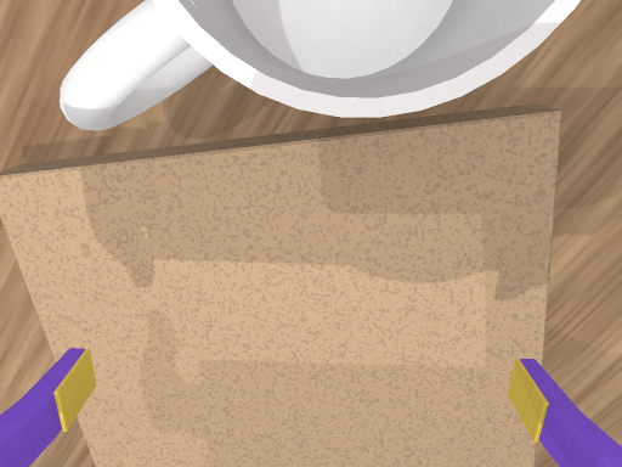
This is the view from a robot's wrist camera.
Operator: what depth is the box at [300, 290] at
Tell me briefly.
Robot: From the viewpoint of this photo, the box at [300, 290] is 15 cm away.
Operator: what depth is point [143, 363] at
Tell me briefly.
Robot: From the viewpoint of this photo, point [143, 363] is 16 cm away.
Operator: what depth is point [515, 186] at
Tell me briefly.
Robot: From the viewpoint of this photo, point [515, 186] is 13 cm away.
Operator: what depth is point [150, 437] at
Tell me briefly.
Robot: From the viewpoint of this photo, point [150, 437] is 17 cm away.
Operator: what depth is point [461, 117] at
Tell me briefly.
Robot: From the viewpoint of this photo, point [461, 117] is 14 cm away.
